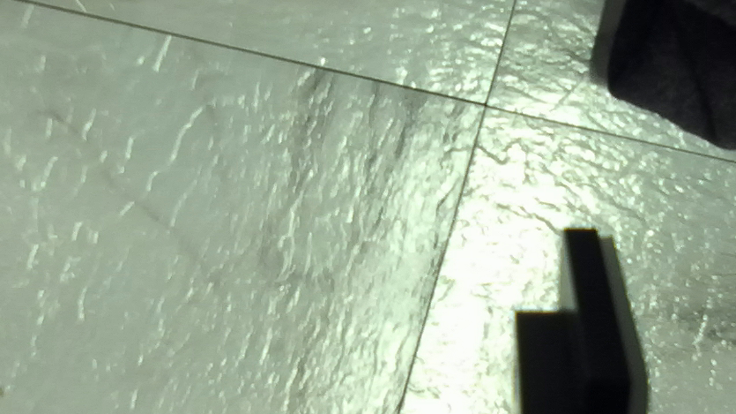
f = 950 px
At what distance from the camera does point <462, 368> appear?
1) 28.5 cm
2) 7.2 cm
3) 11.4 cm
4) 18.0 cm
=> 1
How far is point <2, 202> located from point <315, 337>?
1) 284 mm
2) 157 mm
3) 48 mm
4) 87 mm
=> 4
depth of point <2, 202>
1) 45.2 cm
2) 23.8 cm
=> 2
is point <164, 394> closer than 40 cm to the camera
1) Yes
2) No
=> 1
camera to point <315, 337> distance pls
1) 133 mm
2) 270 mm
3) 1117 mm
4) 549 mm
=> 2
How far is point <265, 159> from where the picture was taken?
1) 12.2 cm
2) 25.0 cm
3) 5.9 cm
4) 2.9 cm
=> 2
